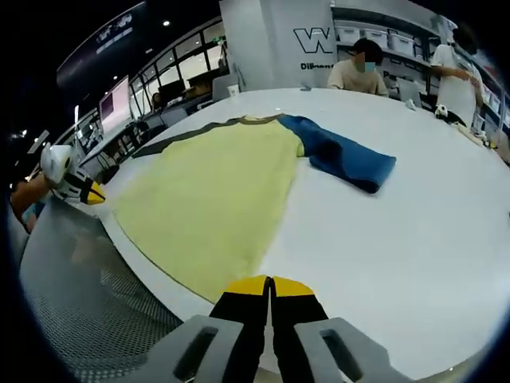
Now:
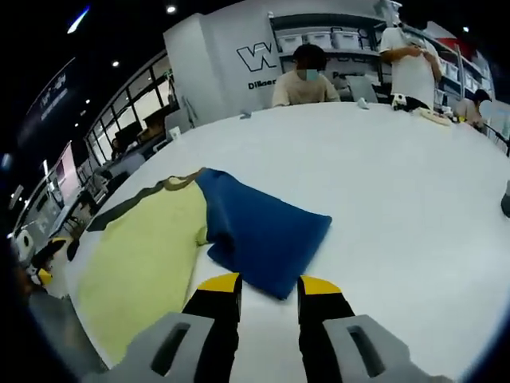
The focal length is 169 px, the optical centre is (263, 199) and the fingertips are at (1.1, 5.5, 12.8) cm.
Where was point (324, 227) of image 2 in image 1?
[391, 162]
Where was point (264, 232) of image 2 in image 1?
[351, 155]
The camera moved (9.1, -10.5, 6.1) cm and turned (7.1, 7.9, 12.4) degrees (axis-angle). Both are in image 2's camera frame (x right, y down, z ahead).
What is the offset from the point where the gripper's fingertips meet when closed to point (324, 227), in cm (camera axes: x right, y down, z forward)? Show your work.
Same point in image 1: (391, 162)
Lens distortion: too large to triangulate
Depth by eye ≈ 18.7 cm
Right of the camera ≈ 7.2 cm
Down from the camera ≈ 3.3 cm
From the fingertips = (right, down, depth) − fingertips = (7.2, 3.3, 18.7) − (1.1, 5.5, 12.8) = (6.1, -2.2, 5.9) cm
Between the fingers? no
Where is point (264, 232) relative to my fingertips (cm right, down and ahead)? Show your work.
Same point in image 1: (351, 155)
Lens distortion: too large to triangulate
Depth by eye ≈ 20.5 cm
Right of the camera = (x − centre x) × depth / focal length = (264 − 263) × 20.5 / 169 = 0.1 cm
Down from the camera = (y − centre y) × depth / focal length = (232 − 199) × 20.5 / 169 = 4.0 cm
From the fingertips = (right, down, depth) − fingertips = (0.1, 4.0, 20.5) − (1.1, 5.5, 12.8) = (-1.0, -1.5, 7.7) cm
Between the fingers? no
